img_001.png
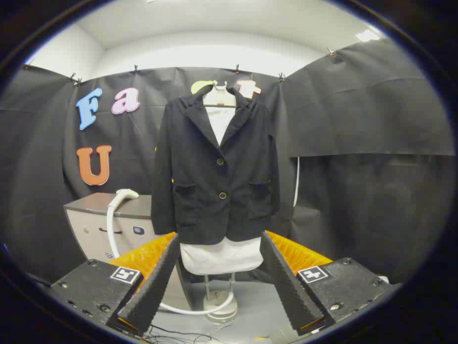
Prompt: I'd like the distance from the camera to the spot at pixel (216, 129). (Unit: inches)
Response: 22.0 in or so.

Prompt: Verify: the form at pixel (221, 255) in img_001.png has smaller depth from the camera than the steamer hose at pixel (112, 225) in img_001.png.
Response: No.

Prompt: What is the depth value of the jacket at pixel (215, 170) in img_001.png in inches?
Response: Somewhere near 21.4 in.

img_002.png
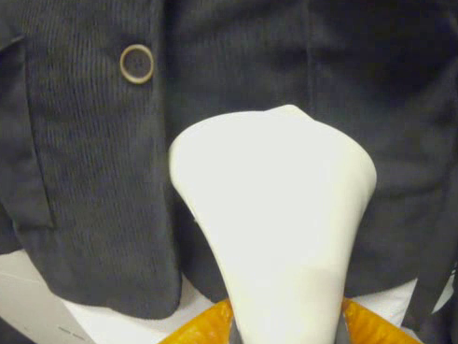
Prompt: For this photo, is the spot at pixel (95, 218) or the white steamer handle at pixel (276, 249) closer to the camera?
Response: The white steamer handle at pixel (276, 249) is closest.

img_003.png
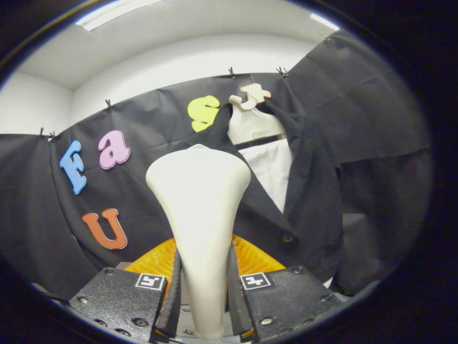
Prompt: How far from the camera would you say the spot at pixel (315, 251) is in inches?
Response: Depth: 11.2 in.

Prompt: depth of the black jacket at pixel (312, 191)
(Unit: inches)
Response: I'd estimate 12.0 in.

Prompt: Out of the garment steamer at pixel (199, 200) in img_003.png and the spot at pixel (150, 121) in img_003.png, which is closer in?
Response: That's the garment steamer at pixel (199, 200) in img_003.png.

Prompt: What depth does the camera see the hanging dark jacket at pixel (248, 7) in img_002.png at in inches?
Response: About 5.2 in.

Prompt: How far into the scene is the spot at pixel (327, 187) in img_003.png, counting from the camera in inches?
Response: 12.3 in from the camera.

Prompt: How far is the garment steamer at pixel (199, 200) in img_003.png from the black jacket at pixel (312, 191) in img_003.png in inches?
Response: About 11.1 in.

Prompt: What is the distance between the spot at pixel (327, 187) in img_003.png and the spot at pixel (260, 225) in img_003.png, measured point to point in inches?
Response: My estimate is 7.7 in.

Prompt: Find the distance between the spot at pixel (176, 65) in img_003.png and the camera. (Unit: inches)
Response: Maybe 29.7 in.

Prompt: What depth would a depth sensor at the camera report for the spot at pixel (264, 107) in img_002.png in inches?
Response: 6.0 in from the camera.

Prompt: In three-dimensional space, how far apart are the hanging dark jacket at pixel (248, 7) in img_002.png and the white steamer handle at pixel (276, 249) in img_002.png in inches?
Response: About 5.2 in, straight-line.

